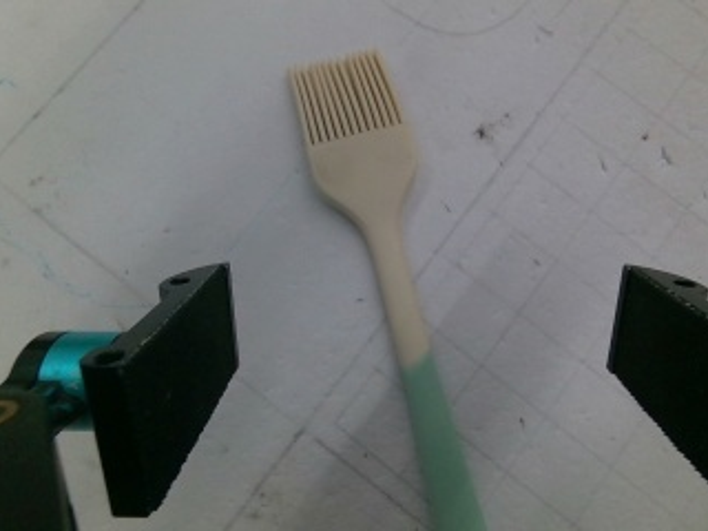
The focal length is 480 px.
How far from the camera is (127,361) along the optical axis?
0.06m

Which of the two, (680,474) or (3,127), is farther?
(3,127)

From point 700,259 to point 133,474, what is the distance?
0.16 m

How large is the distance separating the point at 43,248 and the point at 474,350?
13.3 centimetres

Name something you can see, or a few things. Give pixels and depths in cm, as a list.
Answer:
- brush (390, 237): 14.2 cm

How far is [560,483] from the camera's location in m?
0.14

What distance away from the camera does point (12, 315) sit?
146 mm

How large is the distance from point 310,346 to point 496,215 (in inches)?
2.70

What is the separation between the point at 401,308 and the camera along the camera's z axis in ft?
0.46

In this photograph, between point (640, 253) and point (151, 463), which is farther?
point (640, 253)

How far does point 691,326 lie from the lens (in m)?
0.08

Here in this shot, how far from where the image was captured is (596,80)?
15.0cm

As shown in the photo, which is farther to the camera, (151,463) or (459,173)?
(459,173)

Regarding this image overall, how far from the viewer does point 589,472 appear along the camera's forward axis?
0.14 meters

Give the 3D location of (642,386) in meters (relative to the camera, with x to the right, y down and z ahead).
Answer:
(0.056, 0.023, 0.090)

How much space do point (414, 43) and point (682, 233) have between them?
103 millimetres

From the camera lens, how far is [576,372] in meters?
0.14

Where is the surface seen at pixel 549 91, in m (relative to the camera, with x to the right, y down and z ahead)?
(0.063, -0.055, 0.150)
